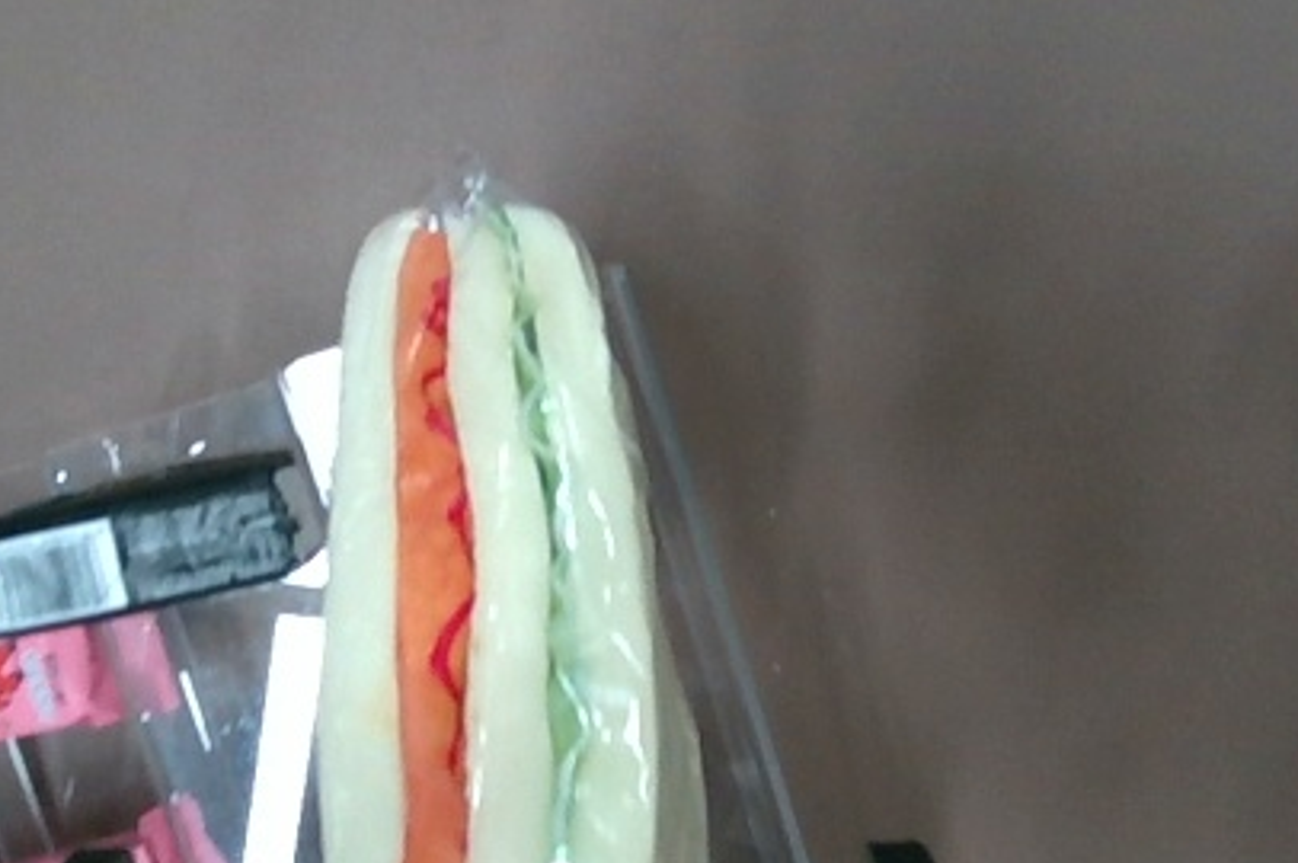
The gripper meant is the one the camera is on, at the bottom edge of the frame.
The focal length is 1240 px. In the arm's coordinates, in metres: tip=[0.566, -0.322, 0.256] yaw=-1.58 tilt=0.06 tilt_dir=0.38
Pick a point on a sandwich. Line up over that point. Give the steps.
Sandwich: at (493, 656)
Where the gripper would land: (545, 704)
Gap right in the picture ~ -0.009 m
Gap up in the picture ~ 0.008 m
Picture right, in the arm's axes = (cos(yaw), sin(yaw)) = (cos(-1.58), sin(-1.58)) = (-0.009, -1.000)
Picture up, in the arm's axes = (-sin(yaw), cos(yaw)) = (1.000, -0.009)
Move = gap right * picture right + gap up * picture up = -0.009 * (-0.009, -1.000) + 0.008 * (1.000, -0.009) = (0.008, 0.009) m
Goal = tip + move = (0.566, -0.322) + (0.008, 0.009) = (0.574, -0.313) m
Distance to move = sqrt(0.008**2 + 0.009**2) = 0.012 m
Already lined up (within 0.02 m)? 0.012 < 0.02, so yes
